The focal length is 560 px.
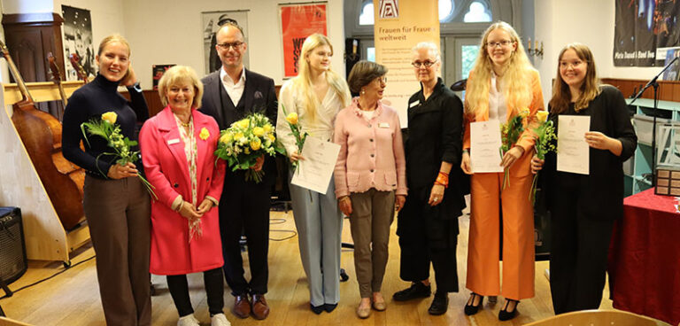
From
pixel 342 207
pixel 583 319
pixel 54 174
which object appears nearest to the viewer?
pixel 583 319

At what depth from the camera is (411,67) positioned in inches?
219

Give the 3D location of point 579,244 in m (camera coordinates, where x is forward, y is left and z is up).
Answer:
(2.80, -1.20, -0.41)

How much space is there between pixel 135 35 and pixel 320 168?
209 inches

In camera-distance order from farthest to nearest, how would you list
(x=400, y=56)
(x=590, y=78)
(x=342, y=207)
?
1. (x=400, y=56)
2. (x=342, y=207)
3. (x=590, y=78)

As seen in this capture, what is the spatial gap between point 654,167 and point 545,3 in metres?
3.26

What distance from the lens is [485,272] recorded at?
3.20 meters

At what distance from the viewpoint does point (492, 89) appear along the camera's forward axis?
119 inches

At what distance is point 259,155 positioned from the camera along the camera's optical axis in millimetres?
2988

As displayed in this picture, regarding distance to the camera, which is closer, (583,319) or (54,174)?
(583,319)

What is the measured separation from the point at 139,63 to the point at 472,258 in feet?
18.9

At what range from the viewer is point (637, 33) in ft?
18.9

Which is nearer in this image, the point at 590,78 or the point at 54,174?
the point at 590,78

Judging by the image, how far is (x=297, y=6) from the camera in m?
7.20

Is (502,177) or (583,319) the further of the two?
(502,177)

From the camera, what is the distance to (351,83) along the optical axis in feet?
10.2

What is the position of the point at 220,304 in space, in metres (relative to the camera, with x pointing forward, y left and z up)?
(3.17, 0.68, -0.80)

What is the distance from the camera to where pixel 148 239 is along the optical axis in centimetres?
292

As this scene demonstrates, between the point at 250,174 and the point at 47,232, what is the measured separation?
7.37 feet

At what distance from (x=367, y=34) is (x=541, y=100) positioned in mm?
6569

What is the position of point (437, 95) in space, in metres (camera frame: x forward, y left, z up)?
(3.07, -0.54, 0.37)

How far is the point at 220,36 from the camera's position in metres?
3.15

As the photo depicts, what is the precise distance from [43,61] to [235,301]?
357cm
